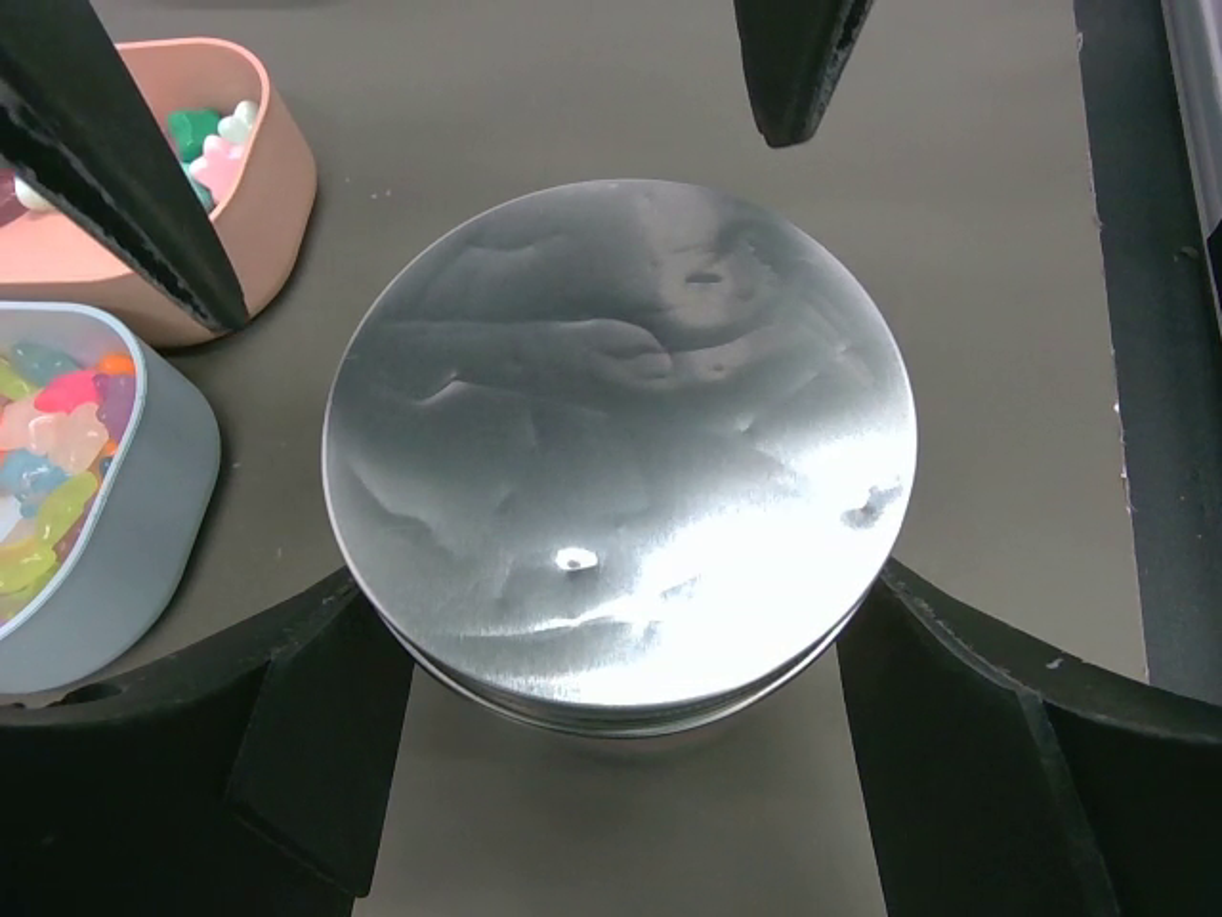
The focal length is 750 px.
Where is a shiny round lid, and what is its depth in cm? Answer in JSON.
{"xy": [621, 434], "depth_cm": 10.2}
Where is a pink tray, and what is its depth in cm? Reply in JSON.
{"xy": [52, 262], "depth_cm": 27.1}
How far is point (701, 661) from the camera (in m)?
0.09
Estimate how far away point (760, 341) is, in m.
0.11
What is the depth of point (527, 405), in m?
0.10
